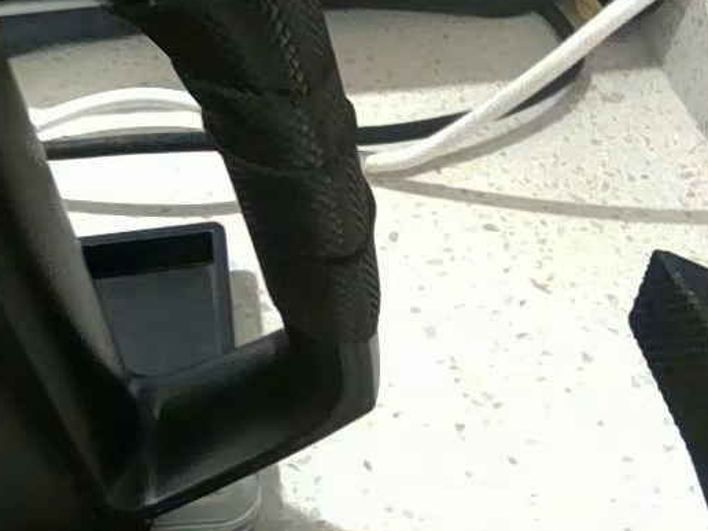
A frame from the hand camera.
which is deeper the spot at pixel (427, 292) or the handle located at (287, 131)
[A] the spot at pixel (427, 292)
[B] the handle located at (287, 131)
A
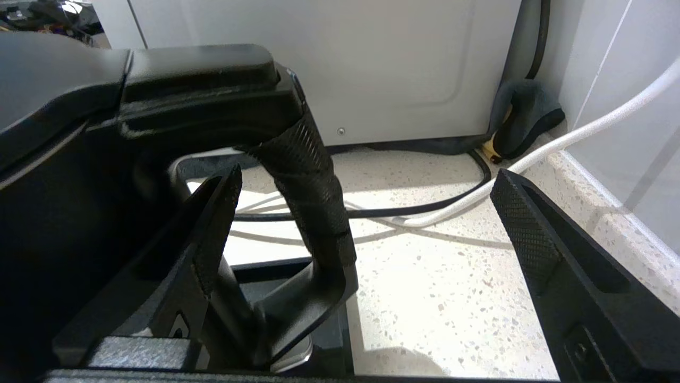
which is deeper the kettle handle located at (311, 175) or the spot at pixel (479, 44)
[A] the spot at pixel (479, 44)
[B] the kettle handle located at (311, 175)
A
